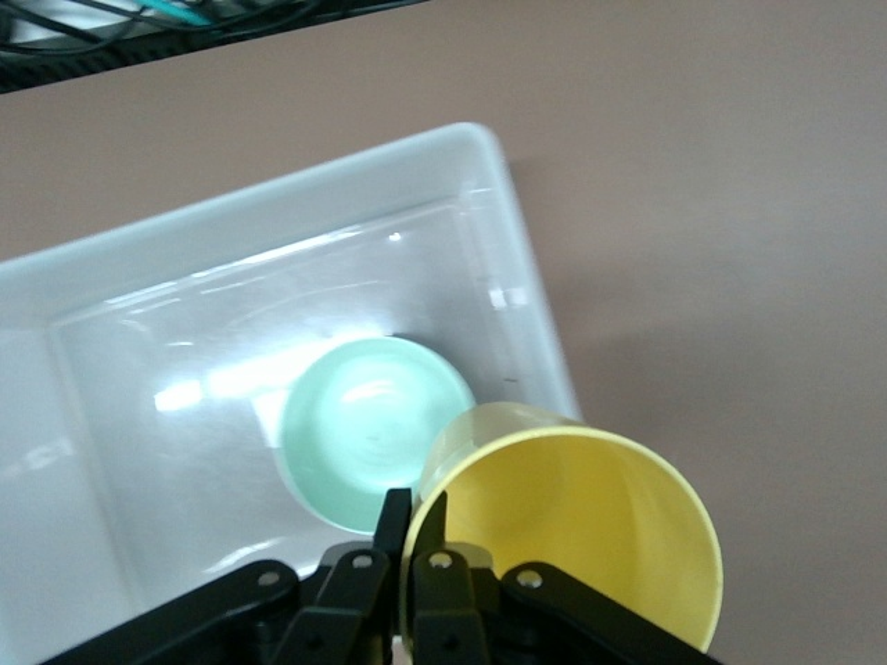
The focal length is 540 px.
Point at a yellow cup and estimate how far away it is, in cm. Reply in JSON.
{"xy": [541, 485], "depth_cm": 20.8}
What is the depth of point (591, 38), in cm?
36.9
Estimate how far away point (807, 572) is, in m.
0.373
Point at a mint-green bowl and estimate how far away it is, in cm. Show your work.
Pixel: (367, 409)
Edge pixels: (304, 503), (419, 345)
Size in the image = √((419 - 304)² + (503 - 345)²) = 195 px
Actual size ≈ 12.4 cm
Depth = focal length × actual size / size in the image = 540 × 12.4 / 195 = 34.3 cm
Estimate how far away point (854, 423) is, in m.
0.373
